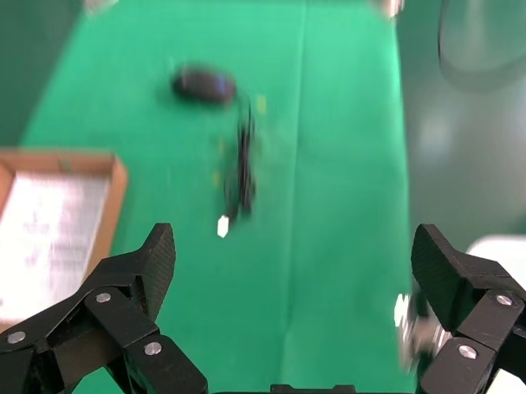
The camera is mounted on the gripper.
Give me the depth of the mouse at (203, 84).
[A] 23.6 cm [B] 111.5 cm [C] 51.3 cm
C
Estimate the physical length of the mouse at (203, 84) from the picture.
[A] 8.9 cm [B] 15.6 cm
A
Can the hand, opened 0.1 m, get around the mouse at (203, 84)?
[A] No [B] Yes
B
